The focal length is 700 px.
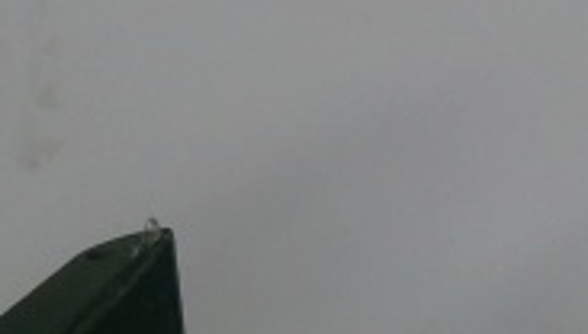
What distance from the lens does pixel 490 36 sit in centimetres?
21.3

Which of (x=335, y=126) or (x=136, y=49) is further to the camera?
(x=136, y=49)

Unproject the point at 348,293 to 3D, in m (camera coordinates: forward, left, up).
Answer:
(0.164, -0.013, -0.030)

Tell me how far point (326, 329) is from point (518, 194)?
0.199 ft

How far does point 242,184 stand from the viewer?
0.627 ft

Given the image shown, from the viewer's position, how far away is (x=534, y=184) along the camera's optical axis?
0.573 feet

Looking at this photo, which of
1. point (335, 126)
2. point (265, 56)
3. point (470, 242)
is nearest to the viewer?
point (470, 242)

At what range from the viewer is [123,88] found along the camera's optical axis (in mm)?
222

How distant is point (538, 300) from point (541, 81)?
0.073m

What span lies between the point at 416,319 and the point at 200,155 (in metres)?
0.078

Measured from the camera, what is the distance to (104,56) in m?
0.233

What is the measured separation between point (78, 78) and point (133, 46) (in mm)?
19

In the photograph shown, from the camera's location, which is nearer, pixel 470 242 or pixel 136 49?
pixel 470 242

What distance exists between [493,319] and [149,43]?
0.142 meters

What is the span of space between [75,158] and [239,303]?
70 millimetres

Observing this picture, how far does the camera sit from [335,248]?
0.566 feet

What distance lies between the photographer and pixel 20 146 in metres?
0.214

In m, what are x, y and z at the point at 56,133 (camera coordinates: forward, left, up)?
(0.215, 0.067, 0.009)

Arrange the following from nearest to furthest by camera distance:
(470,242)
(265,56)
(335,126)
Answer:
(470,242), (335,126), (265,56)

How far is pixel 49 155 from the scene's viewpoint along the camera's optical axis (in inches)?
8.25

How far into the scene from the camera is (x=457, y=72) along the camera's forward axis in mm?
205

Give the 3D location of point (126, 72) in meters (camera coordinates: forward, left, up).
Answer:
(0.227, 0.050, 0.028)
